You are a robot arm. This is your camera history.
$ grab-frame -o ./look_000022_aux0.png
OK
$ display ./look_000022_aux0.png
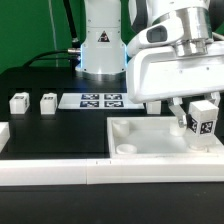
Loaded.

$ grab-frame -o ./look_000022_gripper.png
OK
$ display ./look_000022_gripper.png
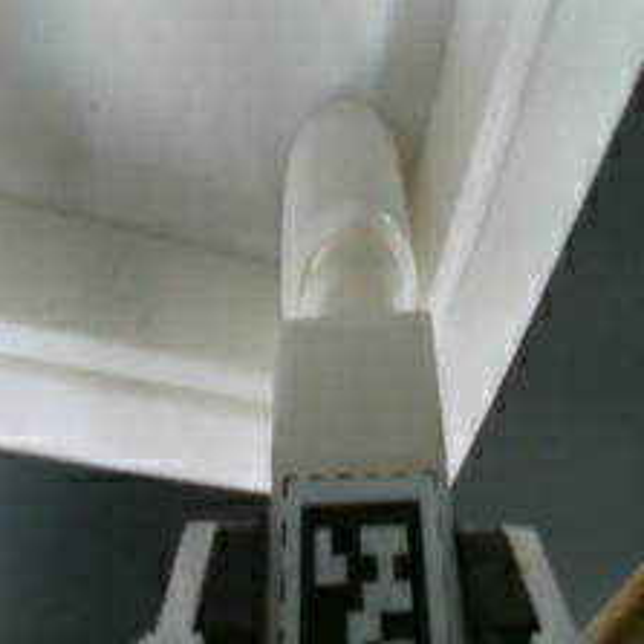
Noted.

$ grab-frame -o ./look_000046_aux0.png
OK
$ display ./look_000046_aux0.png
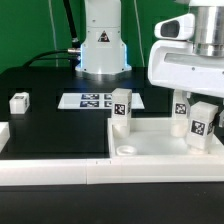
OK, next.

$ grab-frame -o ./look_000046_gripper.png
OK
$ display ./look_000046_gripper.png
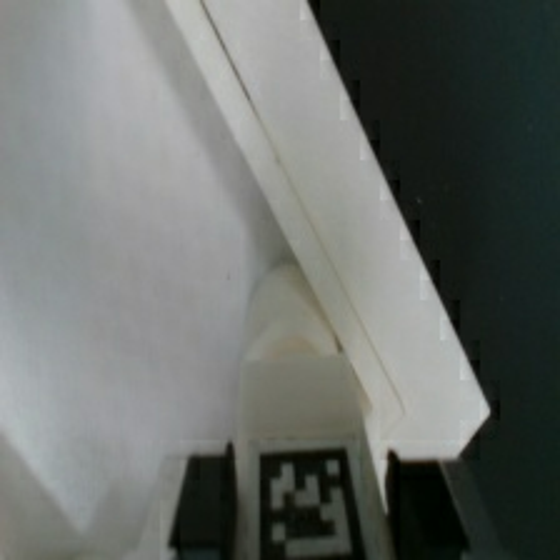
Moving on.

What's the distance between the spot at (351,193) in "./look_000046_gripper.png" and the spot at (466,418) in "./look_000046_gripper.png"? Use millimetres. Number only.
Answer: 59
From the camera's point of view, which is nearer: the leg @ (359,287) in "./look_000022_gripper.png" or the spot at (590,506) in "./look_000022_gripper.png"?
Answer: leg @ (359,287) in "./look_000022_gripper.png"
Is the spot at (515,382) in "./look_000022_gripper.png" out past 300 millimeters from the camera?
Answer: no
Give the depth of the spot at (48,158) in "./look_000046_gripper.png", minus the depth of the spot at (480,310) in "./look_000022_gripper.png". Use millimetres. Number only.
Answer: 24
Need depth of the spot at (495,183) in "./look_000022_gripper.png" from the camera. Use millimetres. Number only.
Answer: 99
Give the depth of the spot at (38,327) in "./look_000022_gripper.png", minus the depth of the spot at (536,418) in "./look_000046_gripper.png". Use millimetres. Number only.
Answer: -51
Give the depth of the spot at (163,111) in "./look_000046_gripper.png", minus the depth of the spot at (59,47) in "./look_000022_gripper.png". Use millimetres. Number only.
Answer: 26
